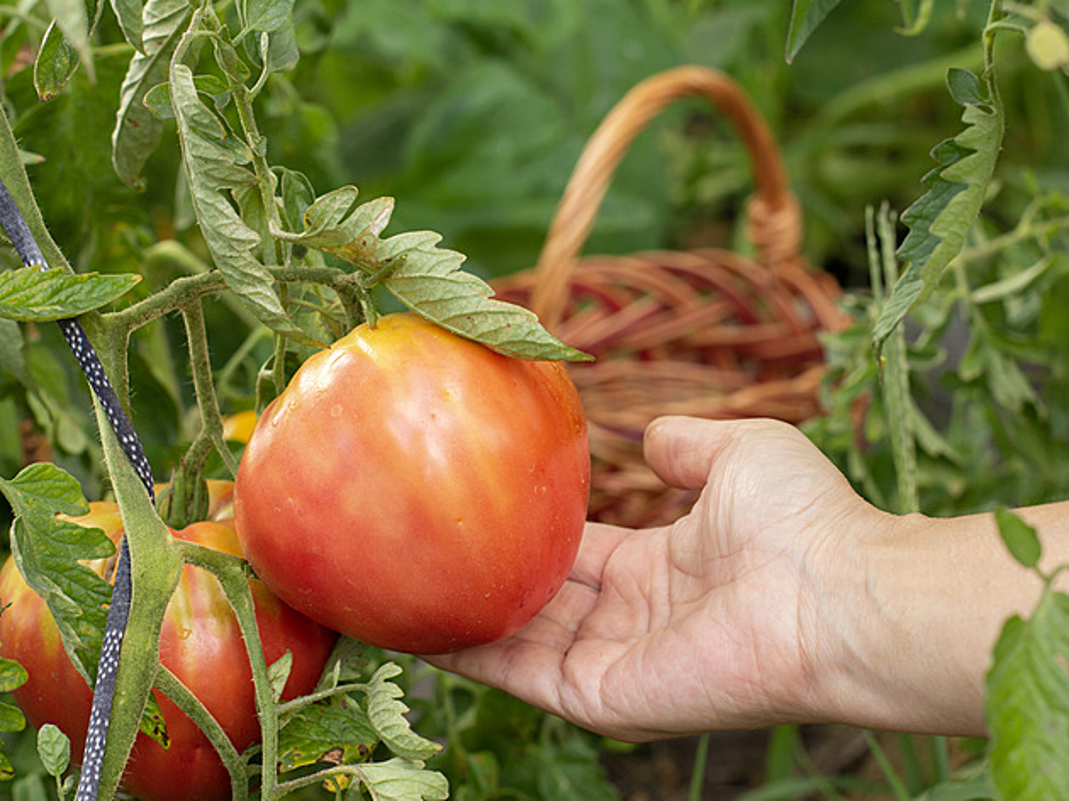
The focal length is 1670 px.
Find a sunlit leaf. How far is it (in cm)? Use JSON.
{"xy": [426, 275], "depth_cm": 48.9}
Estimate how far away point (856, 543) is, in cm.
54.7
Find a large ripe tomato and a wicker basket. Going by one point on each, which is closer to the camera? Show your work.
Large ripe tomato: pixel (418, 487), depth ≈ 48.9 cm
Wicker basket: pixel (677, 308), depth ≈ 112.0 cm
Depths: 48.9 < 112.0
Closer to the camera: large ripe tomato
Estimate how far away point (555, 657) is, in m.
0.604
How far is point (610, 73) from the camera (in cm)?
129.5
